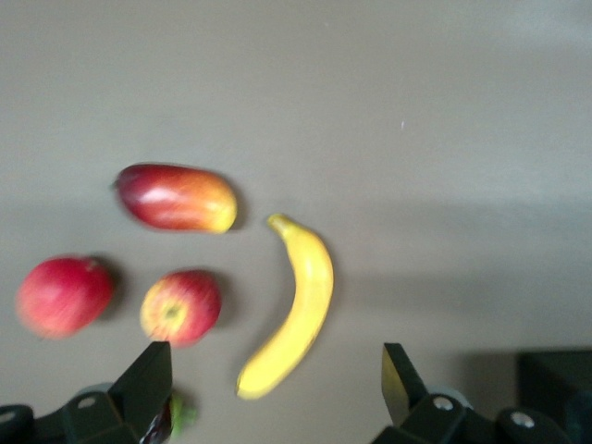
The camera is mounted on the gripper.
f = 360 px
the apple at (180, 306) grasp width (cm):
7.3
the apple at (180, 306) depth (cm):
32.9
